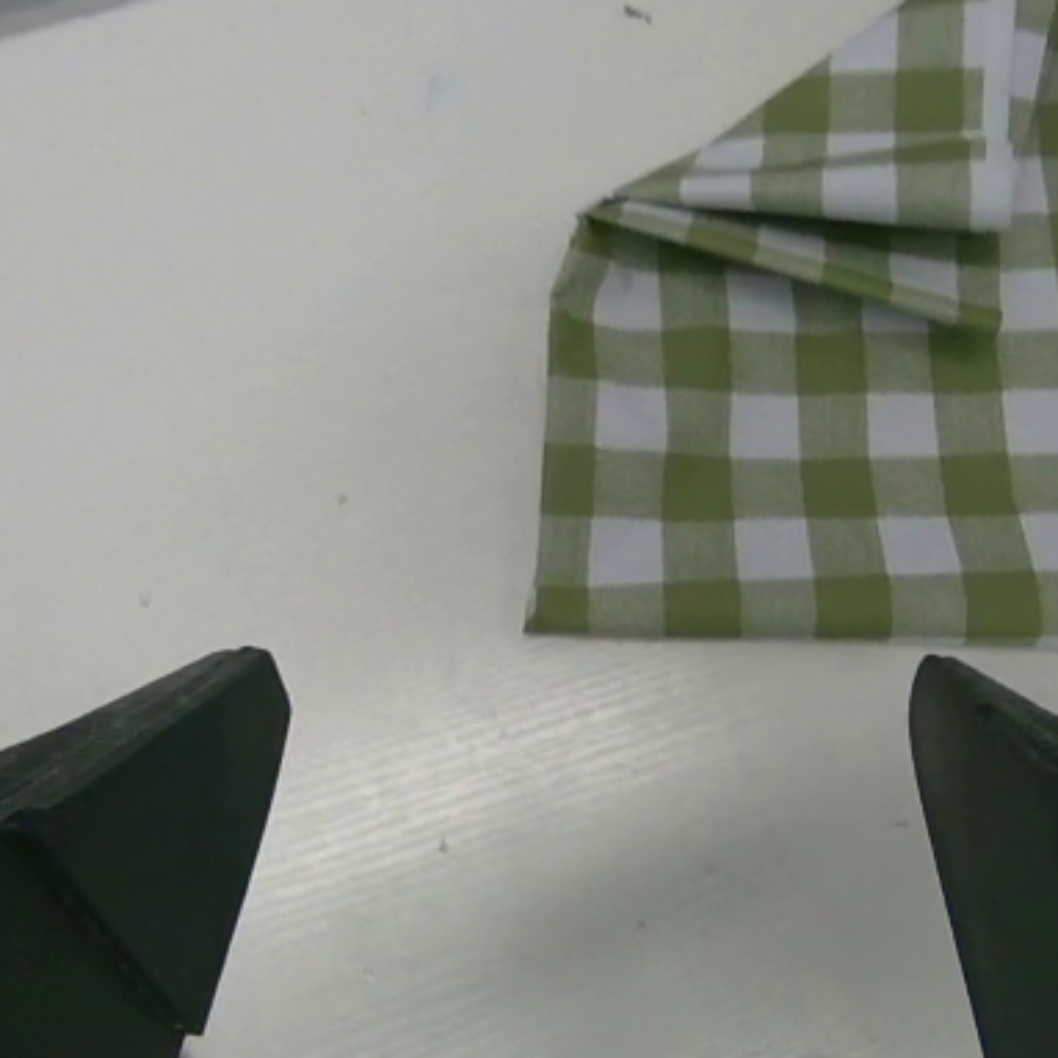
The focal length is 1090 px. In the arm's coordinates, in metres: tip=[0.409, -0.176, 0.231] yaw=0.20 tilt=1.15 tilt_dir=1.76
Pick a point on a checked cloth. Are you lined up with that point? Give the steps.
Checked cloth: at (973, 349)
Where the gripper would land if lowered straight down: (591, 770)
Gap right in the image: about 0.137 m
Gap up in the image: about 0.152 m
Image right, in the arm's axes = (cos(yaw), sin(yaw)) = (cos(0.20), sin(0.20)) = (0.980, 0.199)
Image up, in the arm's axes = (-sin(yaw), cos(yaw)) = (-0.199, 0.980)
Move = gap right * image right + gap up * image up = 0.137 * (0.980, 0.199) + 0.152 * (-0.199, 0.980) = (0.104, 0.176) m
New position = tip + move = (0.409, -0.176) + (0.104, 0.176) = (0.513, 0.000) m
Length of the move = sqrt(0.104^2 + 0.176^2) = 0.204 m
Lined up (within 0.02 m)? 0.204 >= 0.02, so no
